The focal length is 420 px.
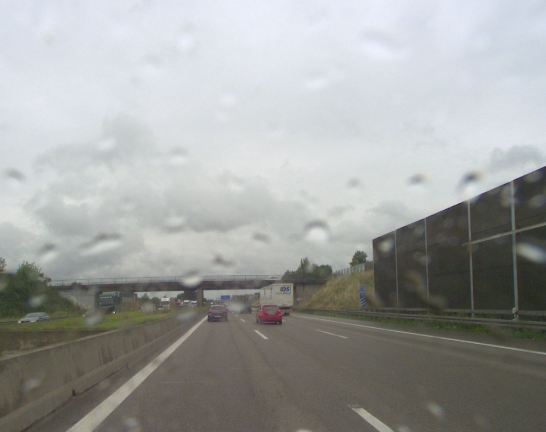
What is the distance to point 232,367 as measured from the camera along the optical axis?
31.8 feet

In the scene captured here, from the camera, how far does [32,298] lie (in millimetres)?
68018

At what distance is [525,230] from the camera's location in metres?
20.8

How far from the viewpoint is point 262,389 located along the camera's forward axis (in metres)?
7.18

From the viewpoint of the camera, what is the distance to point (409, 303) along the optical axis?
32461 mm

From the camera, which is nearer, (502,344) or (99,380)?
(99,380)

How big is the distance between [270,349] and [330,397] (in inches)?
291

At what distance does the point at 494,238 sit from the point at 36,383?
75.2 feet

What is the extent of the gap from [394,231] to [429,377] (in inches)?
1107

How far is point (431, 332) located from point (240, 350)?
12586 millimetres

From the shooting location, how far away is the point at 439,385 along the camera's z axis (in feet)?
25.3

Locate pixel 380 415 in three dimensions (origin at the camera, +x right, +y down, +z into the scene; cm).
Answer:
(144, 266, 550)

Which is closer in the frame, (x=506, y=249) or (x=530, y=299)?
(x=530, y=299)

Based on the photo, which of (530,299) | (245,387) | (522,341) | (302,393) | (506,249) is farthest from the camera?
(506,249)

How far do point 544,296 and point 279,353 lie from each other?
13525mm

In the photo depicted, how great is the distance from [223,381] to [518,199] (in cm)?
1909

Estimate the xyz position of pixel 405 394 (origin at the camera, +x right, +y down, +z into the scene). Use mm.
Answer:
(2185, 2932, 6874)

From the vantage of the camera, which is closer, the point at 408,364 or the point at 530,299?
the point at 408,364

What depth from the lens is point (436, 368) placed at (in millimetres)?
9752

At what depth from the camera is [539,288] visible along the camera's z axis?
65.6 ft

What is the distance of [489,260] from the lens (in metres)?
23.6

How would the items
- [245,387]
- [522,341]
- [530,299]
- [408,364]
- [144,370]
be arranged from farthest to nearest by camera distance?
[530,299] > [522,341] > [408,364] > [144,370] > [245,387]

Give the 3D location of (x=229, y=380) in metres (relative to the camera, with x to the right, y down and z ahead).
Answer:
(-0.86, 3.22, 7.85)
